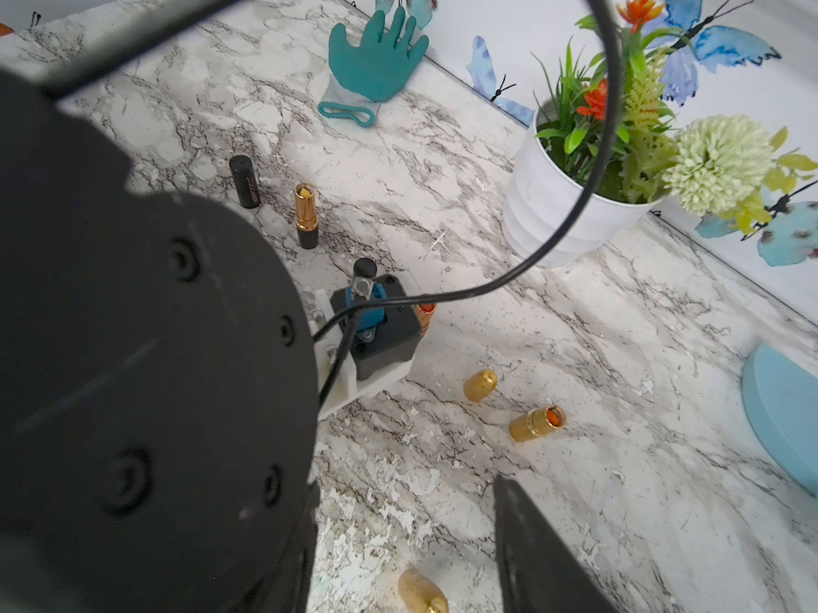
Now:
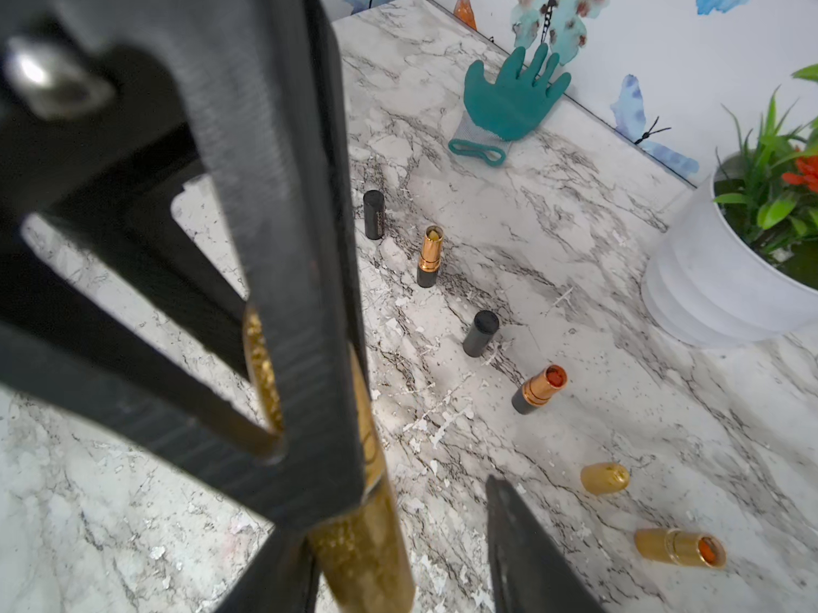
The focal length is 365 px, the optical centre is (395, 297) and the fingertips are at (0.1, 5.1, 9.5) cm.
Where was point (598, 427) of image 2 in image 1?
[474, 346]
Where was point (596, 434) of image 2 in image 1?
[473, 352]
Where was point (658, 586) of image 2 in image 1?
[529, 461]
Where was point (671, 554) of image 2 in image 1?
[532, 430]
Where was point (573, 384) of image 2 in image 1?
[451, 314]
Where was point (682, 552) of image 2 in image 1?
[539, 425]
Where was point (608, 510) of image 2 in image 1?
[487, 411]
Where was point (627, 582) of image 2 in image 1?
[506, 464]
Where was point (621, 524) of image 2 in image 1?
[498, 420]
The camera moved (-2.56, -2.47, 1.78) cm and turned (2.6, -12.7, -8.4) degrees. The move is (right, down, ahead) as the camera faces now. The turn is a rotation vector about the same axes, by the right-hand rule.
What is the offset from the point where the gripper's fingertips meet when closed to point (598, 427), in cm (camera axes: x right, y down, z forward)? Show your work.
In image 1: (474, 346)
Lens distortion: small
Without the rotation = (474, 346) rotated by (-2.6, 12.7, 8.4) degrees = (555, 386)
Parallax in x = 555 - 598 = -43 px
Pixels from centre = 555 - 395 = 160 px
Depth = (focal length * move right - pixels from centre * move ahead) / parallax = (365 * (-2.56) - 160 * 1.78) / (-43) = (-934.4 - 284.8) / (-43) = -1219.2 / (-43) = 28.4 cm
Right of the camera ≈ 15.7 cm
Down from the camera ≈ 9.5 cm
From the fingertips = (right, down, depth) - fingertips = (15.7, 9.5, 28.4) - (0.1, 5.1, 9.5) = (15.6, 4.4, 18.9) cm
Between the fingers? no
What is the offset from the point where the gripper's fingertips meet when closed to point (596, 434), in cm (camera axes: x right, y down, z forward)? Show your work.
In image 1: (473, 352)
Lens distortion: small
Without the rotation = (473, 352) rotated by (-2.6, 12.7, 8.4) degrees = (553, 392)
Parallax in x = 553 - 596 = -43 px
Pixels from centre = 553 - 395 = 158 px
Depth = (focal length * move right - pixels from centre * move ahead) / parallax = (365 * (-2.56) - 158 * 1.78) / (-43) = (-934.4 - 281.24) / (-43) = -1215.64 / (-43) = 28.3 cm
Right of the camera ≈ 15.5 cm
Down from the camera ≈ 10.0 cm
From the fingertips = (right, down, depth) - fingertips = (15.5, 10.0, 28.3) - (0.1, 5.1, 9.5) = (15.4, 4.9, 18.8) cm
Between the fingers? no
